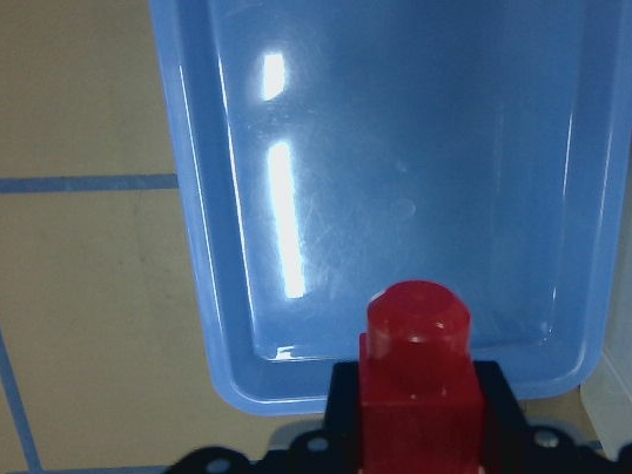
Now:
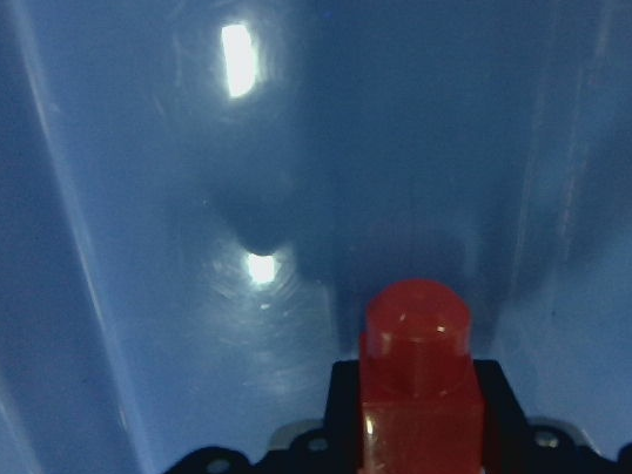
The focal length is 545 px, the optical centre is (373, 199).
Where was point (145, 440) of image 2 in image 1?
[239, 211]
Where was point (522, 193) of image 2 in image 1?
[417, 81]
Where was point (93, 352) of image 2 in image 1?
[222, 154]
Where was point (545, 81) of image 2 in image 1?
[422, 28]
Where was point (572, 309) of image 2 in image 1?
[450, 146]
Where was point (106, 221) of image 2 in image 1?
[233, 89]
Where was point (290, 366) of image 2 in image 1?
[311, 172]
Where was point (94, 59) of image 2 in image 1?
[236, 16]
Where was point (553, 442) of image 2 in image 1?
on the gripper
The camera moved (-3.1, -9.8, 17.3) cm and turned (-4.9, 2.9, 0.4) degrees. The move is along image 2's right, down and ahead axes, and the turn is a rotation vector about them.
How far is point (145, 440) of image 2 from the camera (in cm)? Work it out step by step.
Same point in image 1: (239, 211)
Lens distortion: small
With the camera's turn undone = (239, 211) rotated by (4.9, -2.9, -0.4) degrees = (209, 165)
Disparity in y = 165 − 440 = -275 px
Pixels from centre = 165 − 199 = -34 px
Depth = (focal length × move down − pixels from centre × move ahead) ÷ disparity = (545 × (-9.8) − (-34) × 17.3) ÷ (-275) = (-5341 − (-588.2)) ÷ (-275) = -4752.8 ÷ (-275) = 17.3 cm
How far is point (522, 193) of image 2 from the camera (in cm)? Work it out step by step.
Same point in image 1: (417, 81)
Lens distortion: small
With the camera's turn undone = (417, 81) rotated by (4.9, -2.9, -0.4) degrees = (389, 31)
Disparity in y = 31 − 193 = -162 px
Pixels from centre = 31 − 199 = -168 px
Depth = (focal length × move down − pixels from centre × move ahead) ÷ disparity = (545 × (-9.8) − (-168) × 17.3) ÷ (-162) = (-5341 − (-2906.4)) ÷ (-162) = -2434.6 ÷ (-162) = 15.0 cm
